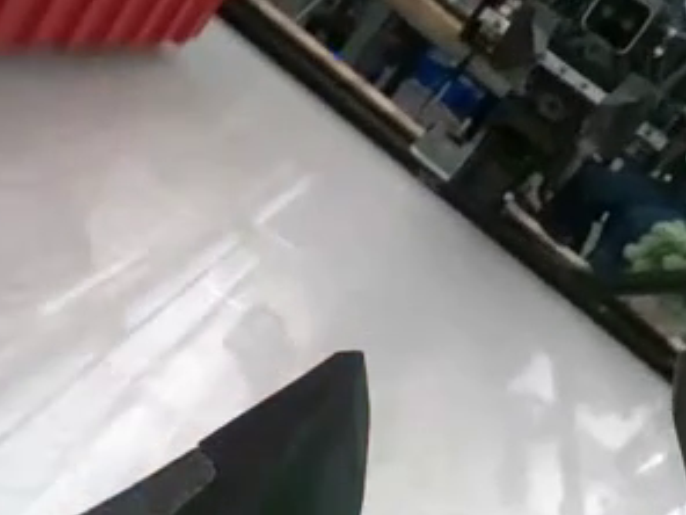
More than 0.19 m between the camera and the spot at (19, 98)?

yes

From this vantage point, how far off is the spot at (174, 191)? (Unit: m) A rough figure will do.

0.46

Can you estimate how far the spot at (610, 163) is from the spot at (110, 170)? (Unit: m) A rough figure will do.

0.37

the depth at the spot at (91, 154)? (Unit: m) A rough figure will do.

0.43

